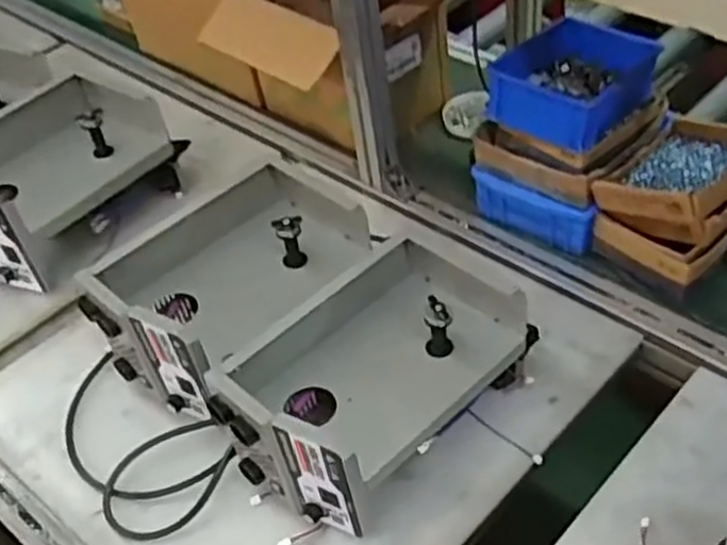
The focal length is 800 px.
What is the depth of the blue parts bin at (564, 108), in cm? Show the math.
Opposite edges: (488, 84), (653, 84)
True size ≈ 20.0 cm
Size in the image = 653 − 488 = 165 px
Depth = focal length × true size ÷ size in the image = 800 × 20.0 ÷ 165 = 97.0 cm
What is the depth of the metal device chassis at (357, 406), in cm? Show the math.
Opposite edges: (297, 511), (520, 292)
True size ≈ 32.6 cm
Size in the image = √((520 − 297)² + (511 − 292)²) = 313 px
Depth = focal length × true size ÷ size in the image = 800 × 32.6 ÷ 313 = 83.3 cm
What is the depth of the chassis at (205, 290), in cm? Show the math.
Opposite edges: (121, 372), (308, 185)
True size ≈ 30.8 cm
Size in the image = √((308 − 121)² + (372 − 185)²) = 264 px
Depth = focal length × true size ÷ size in the image = 800 × 30.8 ÷ 264 = 93.3 cm
